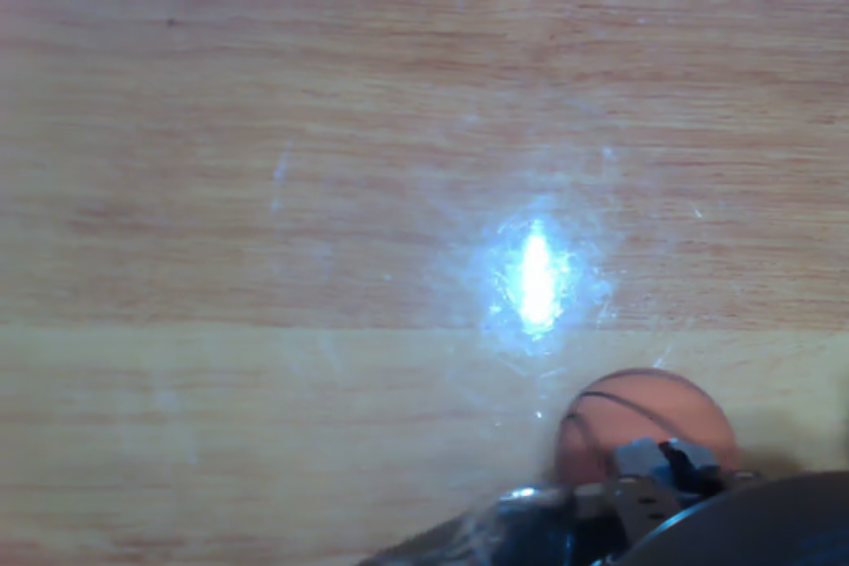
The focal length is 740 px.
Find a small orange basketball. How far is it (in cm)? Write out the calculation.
Pixel: (642, 402)
Edge pixels: (560, 432), (722, 413)
Span in the image = √((722 − 560)² + (432 − 413)²) = 163 px
Actual span ≈ 6.1 cm
Distance = focal length × actual span / span in the image = 740 × 6.1 / 163 = 27.7 cm
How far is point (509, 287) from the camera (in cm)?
28.5
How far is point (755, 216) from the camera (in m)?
0.286
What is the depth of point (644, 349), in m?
0.282
